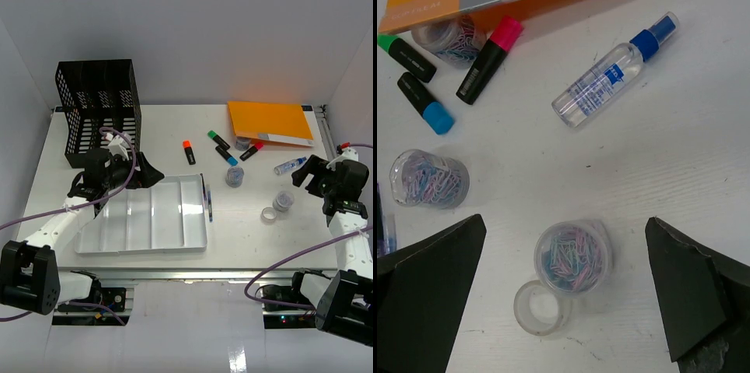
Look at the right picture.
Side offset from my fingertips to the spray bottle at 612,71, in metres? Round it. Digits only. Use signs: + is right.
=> 0.04
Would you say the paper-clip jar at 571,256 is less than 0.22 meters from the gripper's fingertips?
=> yes
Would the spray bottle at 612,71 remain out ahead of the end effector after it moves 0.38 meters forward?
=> no
